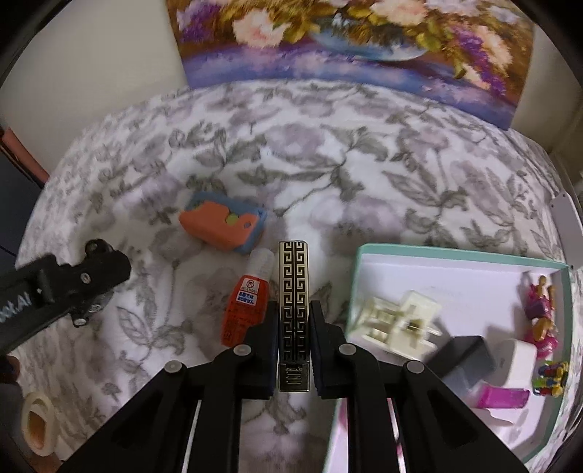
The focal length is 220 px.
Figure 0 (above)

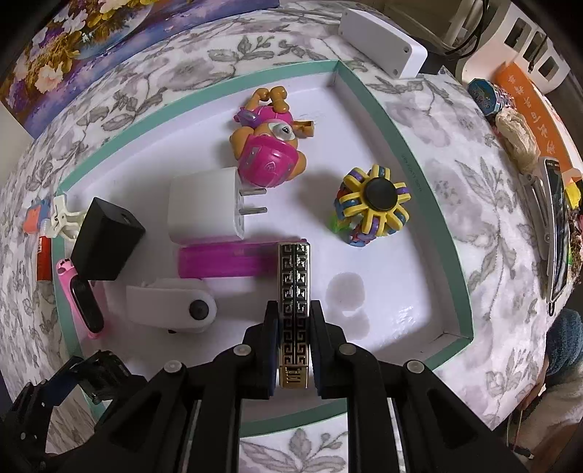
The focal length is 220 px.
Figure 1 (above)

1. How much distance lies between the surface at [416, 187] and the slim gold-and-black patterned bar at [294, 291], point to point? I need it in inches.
4.0 inches
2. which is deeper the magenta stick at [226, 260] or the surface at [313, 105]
the surface at [313, 105]
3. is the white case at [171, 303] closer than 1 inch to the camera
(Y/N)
N
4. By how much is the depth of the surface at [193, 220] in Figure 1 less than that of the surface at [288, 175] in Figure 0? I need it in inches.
3.3 inches
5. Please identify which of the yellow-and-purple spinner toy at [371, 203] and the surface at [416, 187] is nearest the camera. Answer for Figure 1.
the yellow-and-purple spinner toy at [371, 203]
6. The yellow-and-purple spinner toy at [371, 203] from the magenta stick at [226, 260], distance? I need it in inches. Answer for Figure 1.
3.4 inches
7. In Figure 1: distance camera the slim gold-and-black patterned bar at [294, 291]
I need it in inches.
4.1 inches
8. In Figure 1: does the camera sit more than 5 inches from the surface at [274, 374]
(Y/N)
N
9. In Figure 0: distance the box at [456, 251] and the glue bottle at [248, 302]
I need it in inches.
6.0 inches
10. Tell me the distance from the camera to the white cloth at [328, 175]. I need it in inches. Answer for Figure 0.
7.7 inches
